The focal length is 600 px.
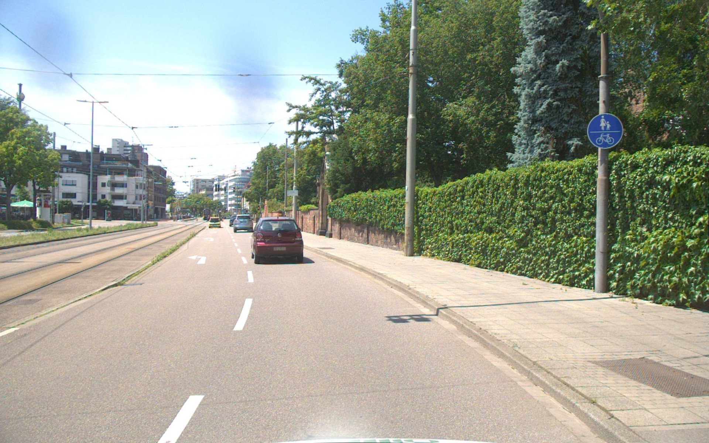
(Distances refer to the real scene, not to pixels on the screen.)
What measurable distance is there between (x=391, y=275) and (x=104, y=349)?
828 cm

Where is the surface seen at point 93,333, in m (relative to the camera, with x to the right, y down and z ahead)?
(-3.59, 1.47, 8.02)

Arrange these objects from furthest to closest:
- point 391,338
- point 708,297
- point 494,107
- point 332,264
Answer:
point 494,107
point 332,264
point 708,297
point 391,338

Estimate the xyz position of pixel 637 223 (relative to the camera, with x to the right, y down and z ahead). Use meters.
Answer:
(4.71, 0.09, 10.12)

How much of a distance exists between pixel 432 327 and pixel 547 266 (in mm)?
5559

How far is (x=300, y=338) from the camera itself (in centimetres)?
758

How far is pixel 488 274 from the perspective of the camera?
47.2 ft

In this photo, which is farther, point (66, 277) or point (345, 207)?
point (345, 207)

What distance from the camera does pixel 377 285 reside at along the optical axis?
43.0 ft

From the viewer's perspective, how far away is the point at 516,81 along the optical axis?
55.7ft

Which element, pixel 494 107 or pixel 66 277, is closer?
pixel 66 277

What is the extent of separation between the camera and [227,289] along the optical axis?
41.9 feet

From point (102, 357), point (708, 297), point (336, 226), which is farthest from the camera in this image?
point (336, 226)

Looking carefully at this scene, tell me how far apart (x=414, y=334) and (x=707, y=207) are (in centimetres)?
471

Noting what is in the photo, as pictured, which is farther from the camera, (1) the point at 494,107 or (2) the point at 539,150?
(1) the point at 494,107

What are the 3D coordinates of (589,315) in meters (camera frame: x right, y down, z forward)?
(3.27, 1.33, 8.51)

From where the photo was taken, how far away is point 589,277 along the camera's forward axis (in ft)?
37.3

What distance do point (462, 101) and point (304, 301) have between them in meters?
25.9

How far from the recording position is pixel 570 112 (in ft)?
50.9

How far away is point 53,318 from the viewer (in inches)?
363

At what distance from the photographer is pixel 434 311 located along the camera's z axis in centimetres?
956

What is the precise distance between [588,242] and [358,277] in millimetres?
5679

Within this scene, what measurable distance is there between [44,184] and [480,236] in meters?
61.9
